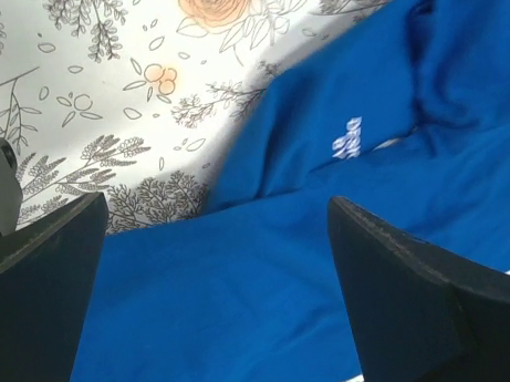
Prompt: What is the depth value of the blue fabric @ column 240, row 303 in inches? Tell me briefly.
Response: The blue fabric @ column 240, row 303 is at a depth of 10.5 in.

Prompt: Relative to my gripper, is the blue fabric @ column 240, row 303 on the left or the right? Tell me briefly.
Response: To line up with the blue fabric @ column 240, row 303, the gripper must shift right.

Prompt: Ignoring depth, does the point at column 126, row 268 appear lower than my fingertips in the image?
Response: Yes.

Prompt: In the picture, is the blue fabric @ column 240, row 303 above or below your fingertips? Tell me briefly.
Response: The blue fabric @ column 240, row 303 appears below the fingertips in the picture.

